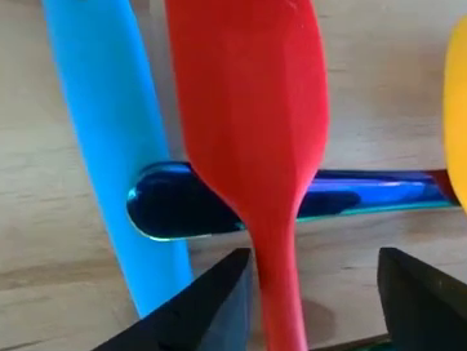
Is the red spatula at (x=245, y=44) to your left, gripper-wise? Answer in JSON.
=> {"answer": true}
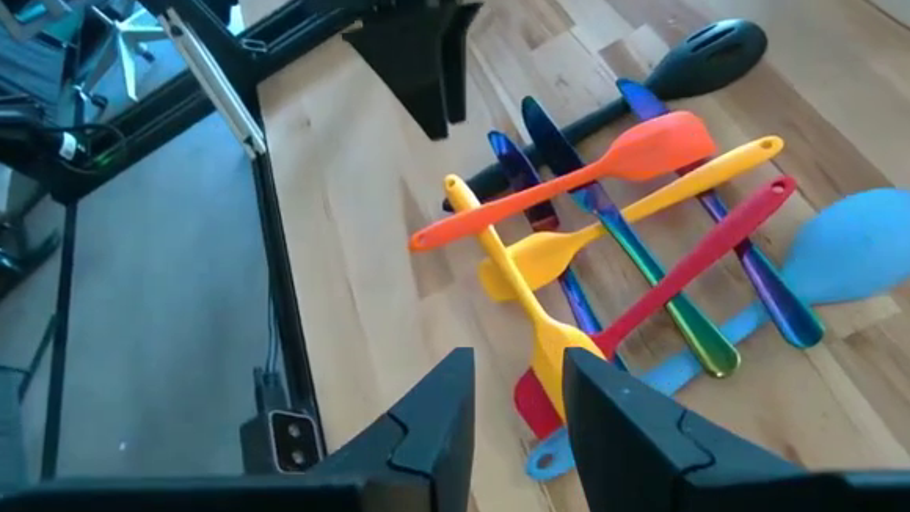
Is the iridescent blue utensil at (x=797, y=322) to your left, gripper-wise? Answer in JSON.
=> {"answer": false}
